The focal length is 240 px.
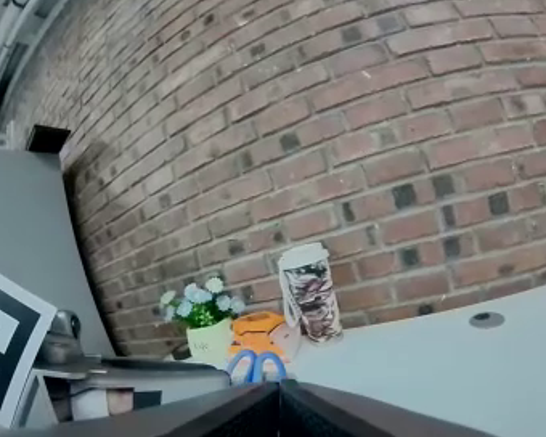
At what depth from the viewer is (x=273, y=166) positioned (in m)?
0.513

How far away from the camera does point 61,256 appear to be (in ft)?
2.104

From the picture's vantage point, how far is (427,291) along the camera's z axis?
404 mm

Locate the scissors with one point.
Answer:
(257, 368)

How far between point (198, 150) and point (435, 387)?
63.5 cm

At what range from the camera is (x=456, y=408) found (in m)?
0.163

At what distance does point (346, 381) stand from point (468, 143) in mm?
460

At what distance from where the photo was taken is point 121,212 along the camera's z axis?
694 mm

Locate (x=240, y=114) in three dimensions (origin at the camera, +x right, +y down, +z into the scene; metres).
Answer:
(-0.073, -0.232, 0.532)

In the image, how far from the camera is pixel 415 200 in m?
0.413

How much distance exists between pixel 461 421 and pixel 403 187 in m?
0.377

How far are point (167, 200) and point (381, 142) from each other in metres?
0.521

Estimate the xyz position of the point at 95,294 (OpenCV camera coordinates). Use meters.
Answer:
(-0.697, 0.272, 0.795)

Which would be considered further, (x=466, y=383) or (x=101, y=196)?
(x=101, y=196)

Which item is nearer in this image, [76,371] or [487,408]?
[76,371]

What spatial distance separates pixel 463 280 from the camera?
379mm

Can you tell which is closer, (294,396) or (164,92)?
(294,396)

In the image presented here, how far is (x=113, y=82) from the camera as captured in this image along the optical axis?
689 millimetres
